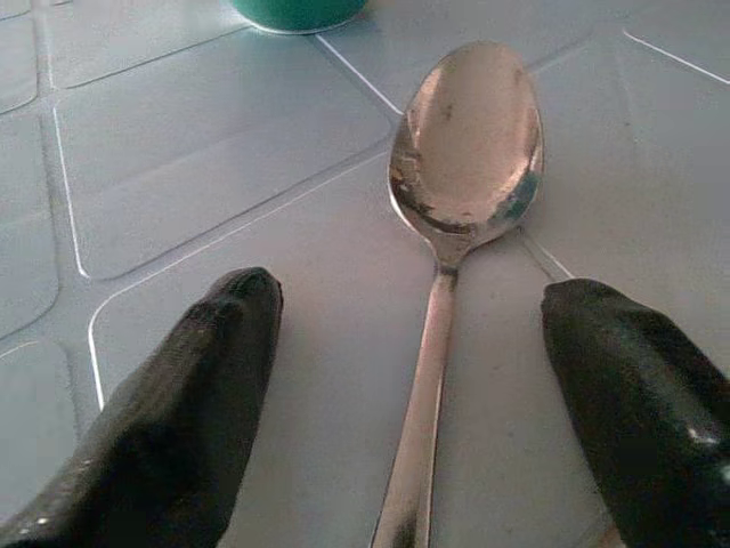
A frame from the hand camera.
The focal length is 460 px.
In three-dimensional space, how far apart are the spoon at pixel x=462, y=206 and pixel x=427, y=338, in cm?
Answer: Roughly 4 centimetres.
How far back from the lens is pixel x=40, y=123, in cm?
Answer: Roughly 15 centimetres.
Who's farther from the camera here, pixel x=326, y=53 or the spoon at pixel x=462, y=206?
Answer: Pixel x=326, y=53.
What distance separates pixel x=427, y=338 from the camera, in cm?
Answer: Roughly 10 centimetres.
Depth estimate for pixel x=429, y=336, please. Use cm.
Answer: Roughly 10 centimetres.
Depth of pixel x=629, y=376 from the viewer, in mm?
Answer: Roughly 68 millimetres.
